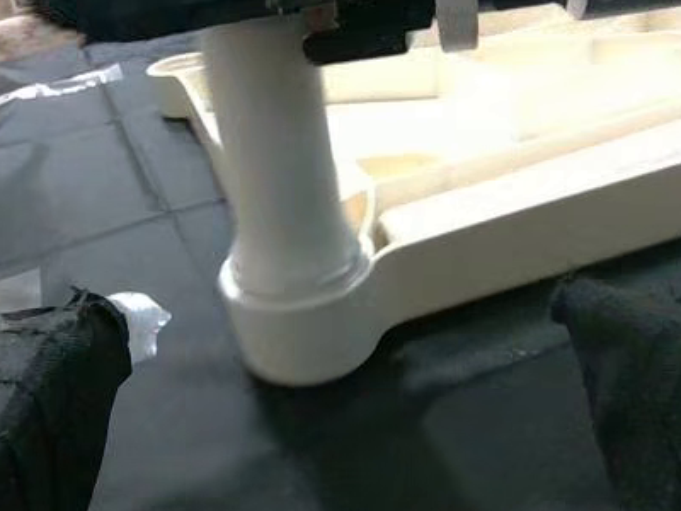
**depth check: the point at (x=5, y=350) beyond the point at (x=366, y=227)?
Options: Yes | No**
No

